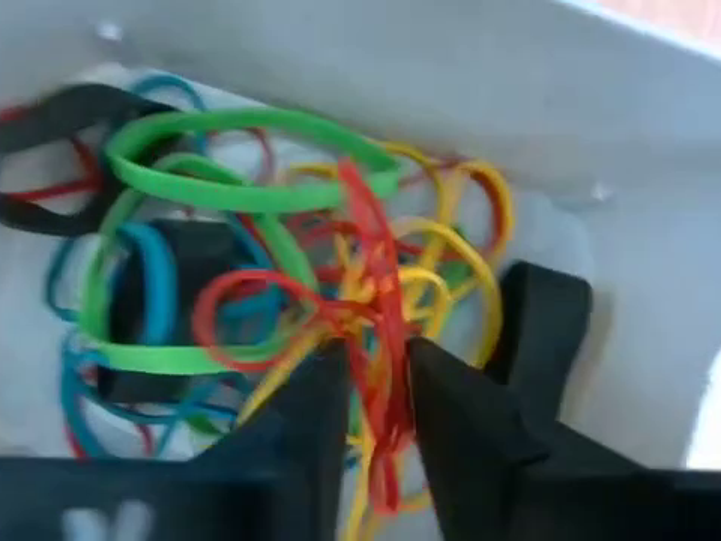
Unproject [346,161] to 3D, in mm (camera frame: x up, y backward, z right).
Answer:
(32, -144, -5)

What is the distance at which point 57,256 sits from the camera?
5.27 inches

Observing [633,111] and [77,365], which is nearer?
[633,111]

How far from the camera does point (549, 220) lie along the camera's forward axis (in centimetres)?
16.3

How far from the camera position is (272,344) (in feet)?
0.367

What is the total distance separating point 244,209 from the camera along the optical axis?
0.384ft

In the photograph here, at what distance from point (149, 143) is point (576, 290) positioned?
12.5 cm

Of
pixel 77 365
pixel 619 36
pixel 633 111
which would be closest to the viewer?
pixel 619 36

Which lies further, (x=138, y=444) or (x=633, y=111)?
(x=138, y=444)

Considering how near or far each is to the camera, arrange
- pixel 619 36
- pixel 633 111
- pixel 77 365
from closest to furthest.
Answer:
pixel 619 36 < pixel 633 111 < pixel 77 365

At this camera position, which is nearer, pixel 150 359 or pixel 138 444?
pixel 150 359

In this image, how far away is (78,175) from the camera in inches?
5.30

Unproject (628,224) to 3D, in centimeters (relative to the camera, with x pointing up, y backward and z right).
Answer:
(1.3, -14.8, 7.8)

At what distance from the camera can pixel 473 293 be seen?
0.158 metres

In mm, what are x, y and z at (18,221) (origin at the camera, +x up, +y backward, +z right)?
(12, -110, -83)

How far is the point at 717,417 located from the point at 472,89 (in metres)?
0.095

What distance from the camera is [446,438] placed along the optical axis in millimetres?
79

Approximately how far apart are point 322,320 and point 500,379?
0.062 metres

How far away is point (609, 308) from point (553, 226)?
0.031 metres

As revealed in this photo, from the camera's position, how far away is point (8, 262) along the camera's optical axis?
0.131 meters

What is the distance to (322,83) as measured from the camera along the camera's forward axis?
0.414 ft

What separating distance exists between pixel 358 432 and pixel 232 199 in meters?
0.065

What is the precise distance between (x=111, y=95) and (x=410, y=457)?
0.135 m
